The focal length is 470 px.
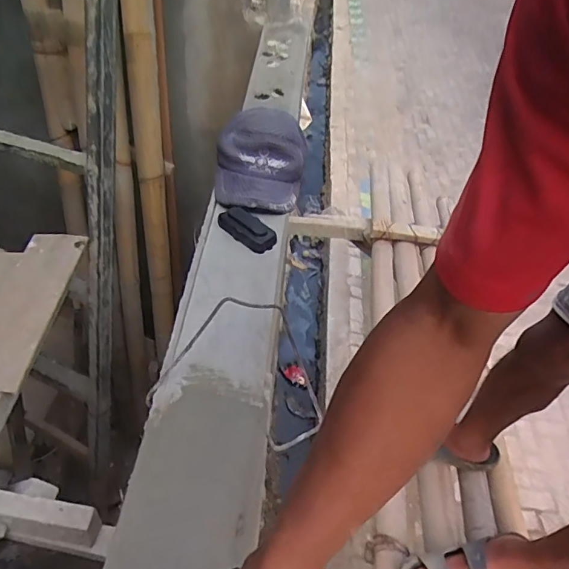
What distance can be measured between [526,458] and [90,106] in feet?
8.423

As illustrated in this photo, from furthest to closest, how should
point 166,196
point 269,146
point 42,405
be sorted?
point 42,405, point 166,196, point 269,146

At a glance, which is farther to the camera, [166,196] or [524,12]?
[166,196]

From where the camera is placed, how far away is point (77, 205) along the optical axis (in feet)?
5.865

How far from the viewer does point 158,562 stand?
18.34 inches

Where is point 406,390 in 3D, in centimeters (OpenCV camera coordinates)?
(8.6, 7.5, 34.2)

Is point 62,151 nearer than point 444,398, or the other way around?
point 444,398

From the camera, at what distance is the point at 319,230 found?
1625 millimetres

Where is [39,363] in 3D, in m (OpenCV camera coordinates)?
(-0.809, 0.261, 1.520)

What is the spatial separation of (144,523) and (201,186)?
1.418 meters

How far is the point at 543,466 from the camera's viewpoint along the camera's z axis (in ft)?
8.188

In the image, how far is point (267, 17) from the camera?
4.531ft

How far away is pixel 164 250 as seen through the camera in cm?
178.7

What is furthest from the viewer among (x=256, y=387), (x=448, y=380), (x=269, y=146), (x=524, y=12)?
(x=269, y=146)

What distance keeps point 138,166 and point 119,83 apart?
0.416 m

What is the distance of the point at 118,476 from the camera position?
7.023 ft

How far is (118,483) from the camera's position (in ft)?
6.998

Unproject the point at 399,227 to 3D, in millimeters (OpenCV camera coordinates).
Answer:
(360, -178, 1510)

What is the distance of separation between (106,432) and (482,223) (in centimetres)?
174.1

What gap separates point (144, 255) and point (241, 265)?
1.160 m

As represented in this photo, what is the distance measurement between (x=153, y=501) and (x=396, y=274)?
1158 millimetres

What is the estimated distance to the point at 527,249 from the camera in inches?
11.15
